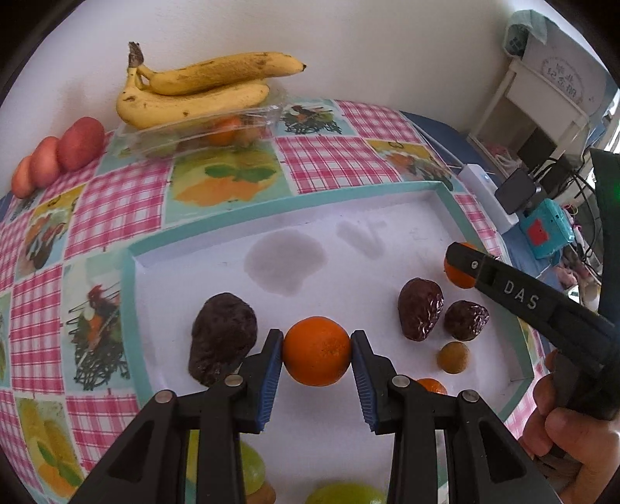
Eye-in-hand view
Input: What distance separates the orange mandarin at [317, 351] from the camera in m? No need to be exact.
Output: 0.10
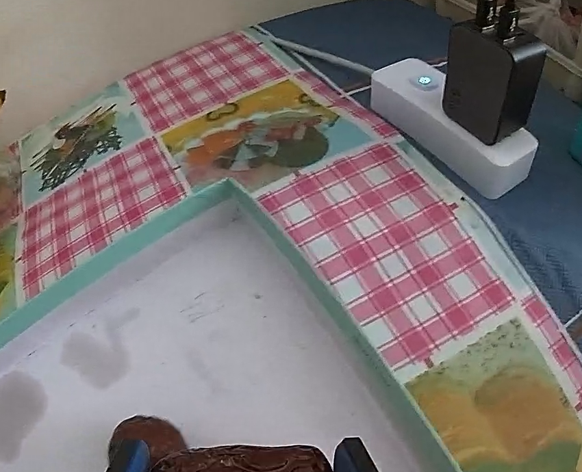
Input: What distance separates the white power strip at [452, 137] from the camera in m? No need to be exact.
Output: 0.23
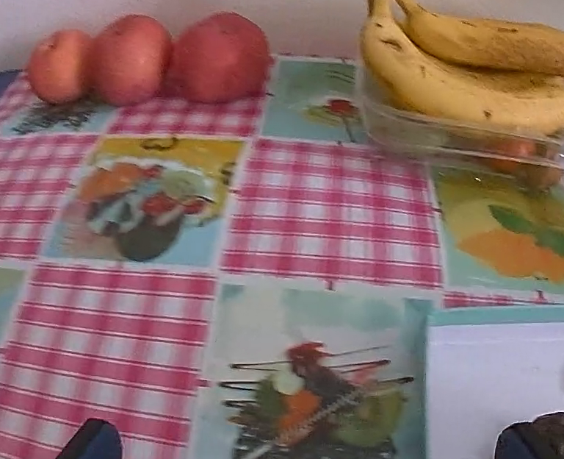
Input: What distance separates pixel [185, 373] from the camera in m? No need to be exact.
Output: 0.22
